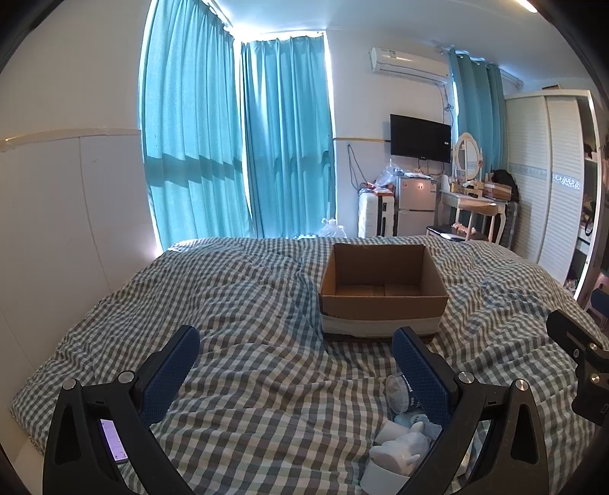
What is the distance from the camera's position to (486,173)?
74.86 inches

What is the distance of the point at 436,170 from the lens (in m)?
2.06

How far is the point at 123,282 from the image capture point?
65.3 cm

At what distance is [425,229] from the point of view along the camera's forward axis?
1.99m

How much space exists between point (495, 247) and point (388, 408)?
32.39 inches

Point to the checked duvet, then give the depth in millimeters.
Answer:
[247, 305], 409 millimeters

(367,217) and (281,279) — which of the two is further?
(367,217)

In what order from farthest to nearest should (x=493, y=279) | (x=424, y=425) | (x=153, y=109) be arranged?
(x=153, y=109) → (x=493, y=279) → (x=424, y=425)

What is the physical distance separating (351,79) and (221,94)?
4.303 ft

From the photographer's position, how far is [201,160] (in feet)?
4.42

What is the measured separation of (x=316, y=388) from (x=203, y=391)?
0.14 meters

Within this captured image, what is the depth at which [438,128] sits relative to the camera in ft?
5.98

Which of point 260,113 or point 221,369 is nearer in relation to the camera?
point 221,369

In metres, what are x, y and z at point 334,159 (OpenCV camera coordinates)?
(0.399, -1.034, 2.196)

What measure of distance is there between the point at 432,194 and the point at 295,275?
1.91 metres

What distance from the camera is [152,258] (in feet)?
2.74

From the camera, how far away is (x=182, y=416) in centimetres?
19.0

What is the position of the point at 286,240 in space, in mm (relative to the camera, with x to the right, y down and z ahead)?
(-30, -73, 820)
